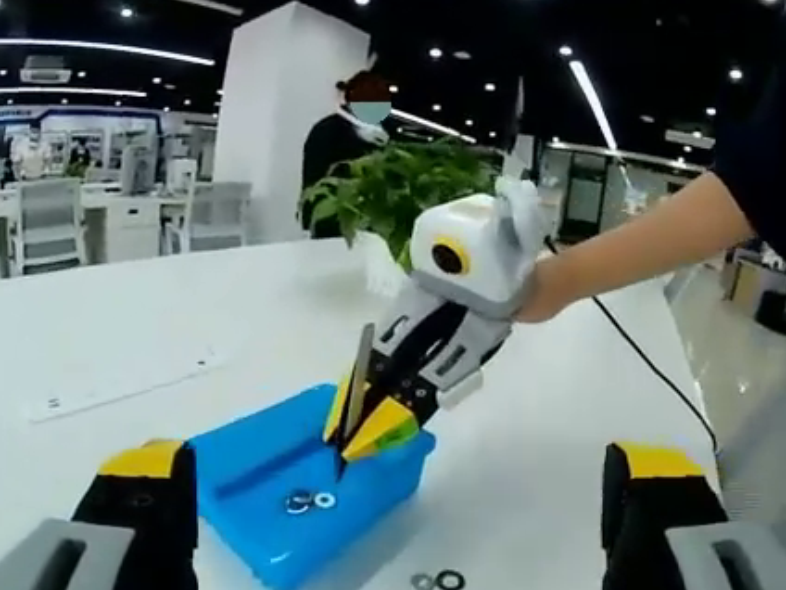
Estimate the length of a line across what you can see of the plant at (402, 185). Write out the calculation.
True size: about 29.6 cm
Edge pixels: (346, 240), (450, 141)
Apparent size = sqrt((450 - 346)^2 + (240 - 141)^2) = 144 px
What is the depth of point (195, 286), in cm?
71.9
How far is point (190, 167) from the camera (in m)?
3.14
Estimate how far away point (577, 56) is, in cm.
350.1
